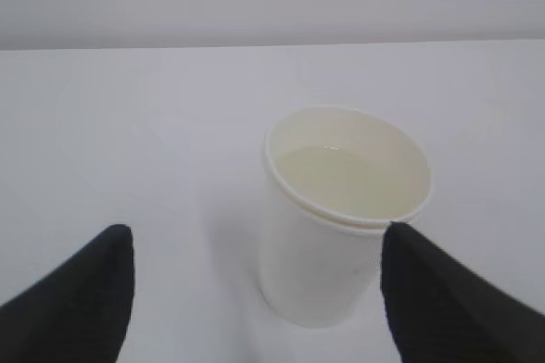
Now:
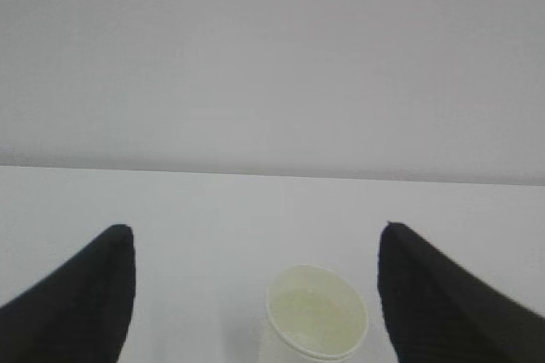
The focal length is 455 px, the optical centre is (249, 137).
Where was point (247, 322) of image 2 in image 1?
[246, 208]
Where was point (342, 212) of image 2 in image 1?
[350, 78]
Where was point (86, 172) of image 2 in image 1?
[8, 55]
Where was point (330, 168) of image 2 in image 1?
[327, 34]
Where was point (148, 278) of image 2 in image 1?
[101, 167]
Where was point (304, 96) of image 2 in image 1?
out of view
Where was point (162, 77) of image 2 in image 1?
out of view
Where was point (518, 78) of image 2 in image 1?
out of view
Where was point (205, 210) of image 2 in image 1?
[174, 87]
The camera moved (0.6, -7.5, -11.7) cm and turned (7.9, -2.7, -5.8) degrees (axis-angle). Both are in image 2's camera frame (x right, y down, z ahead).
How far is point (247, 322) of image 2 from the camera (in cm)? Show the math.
Match in image 1: (246, 208)
Lens distortion: small
Without the rotation = (246, 208) rotated by (-7.9, 2.7, 5.8) degrees = (257, 274)
Disparity in y = 274 - 322 = -48 px
Pixels from centre = 274 - 137 = 137 px
Depth = (focal length * move down - pixels from centre * move ahead) / disparity = (455 * (-7.5) - 137 * (-11.7)) / (-48) = (-3412.5 - (-1602.9)) / (-48) = -1809.6 / (-48) = 37.7 cm
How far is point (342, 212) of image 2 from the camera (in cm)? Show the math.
Match in image 1: (350, 78)
Lens distortion: small
Without the rotation = (350, 78) rotated by (-7.9, 2.7, 5.8) degrees = (374, 152)
Disparity in y = 152 - 212 = -60 px
Pixels from centre = 152 - 137 = 15 px
Depth = (focal length * move down - pixels from centre * move ahead) / disparity = (455 * (-7.5) - 15 * (-11.7)) / (-60) = (-3412.5 - (-175.5)) / (-60) = -3237 / (-60) = 54.0 cm
